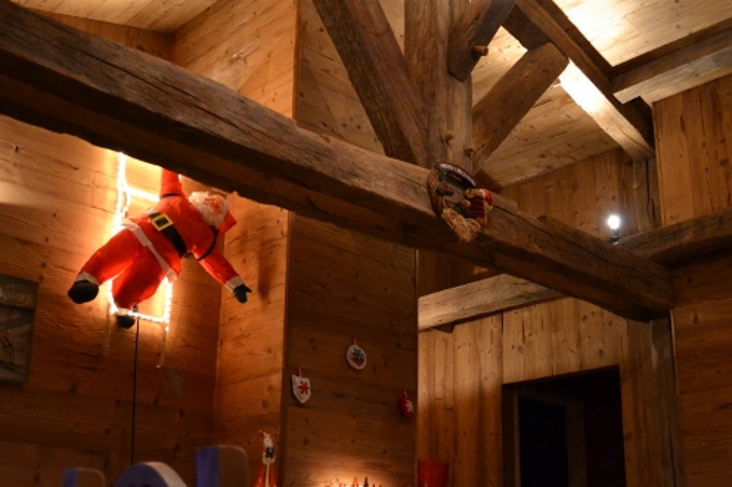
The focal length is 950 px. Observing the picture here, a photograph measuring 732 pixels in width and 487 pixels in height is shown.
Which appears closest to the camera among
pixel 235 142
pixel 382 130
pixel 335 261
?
pixel 235 142

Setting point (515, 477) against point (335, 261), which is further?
point (515, 477)

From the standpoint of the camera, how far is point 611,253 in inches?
222

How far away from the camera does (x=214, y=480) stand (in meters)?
0.94

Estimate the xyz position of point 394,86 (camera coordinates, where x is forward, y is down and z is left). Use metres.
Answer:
(4.42, -0.72, -0.13)

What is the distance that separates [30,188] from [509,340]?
408cm

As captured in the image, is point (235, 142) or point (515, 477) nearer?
point (235, 142)

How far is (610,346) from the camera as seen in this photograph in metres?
7.01

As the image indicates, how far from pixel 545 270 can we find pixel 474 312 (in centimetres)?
237

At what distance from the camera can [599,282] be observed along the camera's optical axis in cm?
548

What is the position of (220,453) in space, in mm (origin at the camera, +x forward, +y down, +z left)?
(944, 211, 146)

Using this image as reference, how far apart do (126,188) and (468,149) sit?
2.06 meters

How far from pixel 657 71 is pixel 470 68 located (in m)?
2.06

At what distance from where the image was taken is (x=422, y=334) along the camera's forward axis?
331 inches

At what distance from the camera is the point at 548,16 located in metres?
6.05

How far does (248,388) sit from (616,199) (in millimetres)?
3577

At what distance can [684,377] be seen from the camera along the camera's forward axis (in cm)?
591

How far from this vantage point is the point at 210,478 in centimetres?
94

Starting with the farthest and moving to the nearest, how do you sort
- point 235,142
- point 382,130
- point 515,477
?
point 515,477, point 382,130, point 235,142

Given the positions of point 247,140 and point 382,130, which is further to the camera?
point 382,130

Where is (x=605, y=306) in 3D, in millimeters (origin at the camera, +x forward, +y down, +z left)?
(5884, 393, -1504)

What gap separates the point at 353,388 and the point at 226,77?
2.21 meters

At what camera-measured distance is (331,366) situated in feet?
17.9
